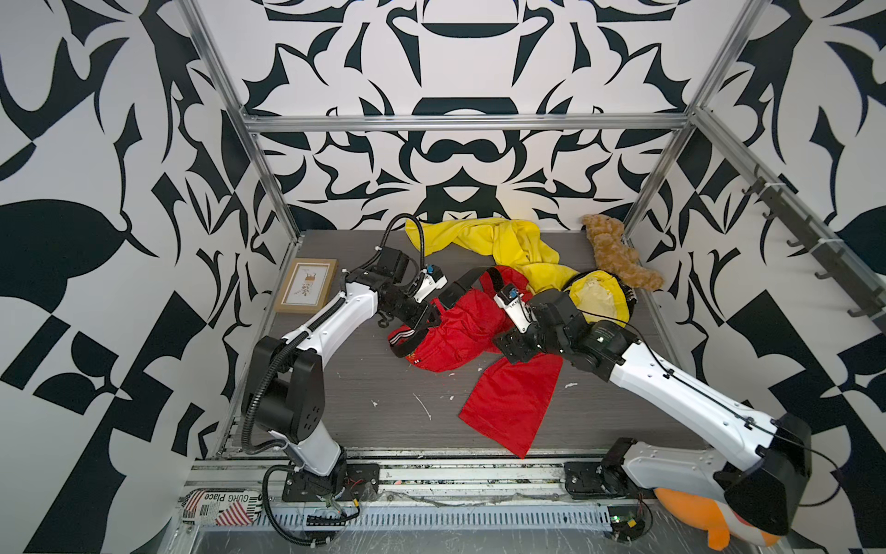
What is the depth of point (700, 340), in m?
0.918
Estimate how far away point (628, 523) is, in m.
0.715
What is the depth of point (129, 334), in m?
0.543
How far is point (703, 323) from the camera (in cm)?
91.0
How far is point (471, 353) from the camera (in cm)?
86.2
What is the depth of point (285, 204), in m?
1.164
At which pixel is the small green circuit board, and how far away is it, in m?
(627, 522), 0.717 m
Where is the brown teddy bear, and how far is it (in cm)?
(613, 253), 106.9 cm
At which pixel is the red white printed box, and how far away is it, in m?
(202, 507), 0.696 m
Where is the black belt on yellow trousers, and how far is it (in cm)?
(632, 302), 102.0 cm
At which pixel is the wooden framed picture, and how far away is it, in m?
(306, 286), 1.066 m
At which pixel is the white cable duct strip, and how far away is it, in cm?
(361, 516), 71.5 cm
